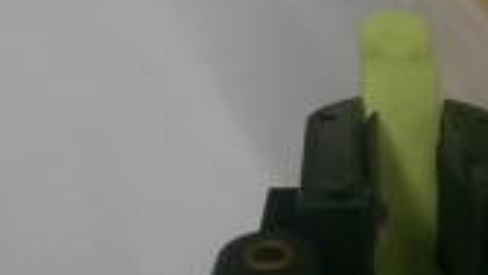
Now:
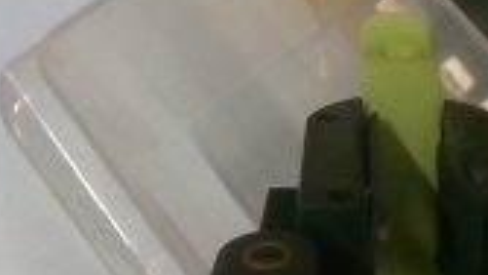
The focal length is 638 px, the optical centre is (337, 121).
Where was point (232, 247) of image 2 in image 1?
on the gripper
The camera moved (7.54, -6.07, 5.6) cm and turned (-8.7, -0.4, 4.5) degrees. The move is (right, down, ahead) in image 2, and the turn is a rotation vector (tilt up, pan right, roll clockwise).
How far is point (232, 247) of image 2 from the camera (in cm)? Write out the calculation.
Match in image 1: it moves with the camera, so can't triangulate
Depth ~ 7.3 cm
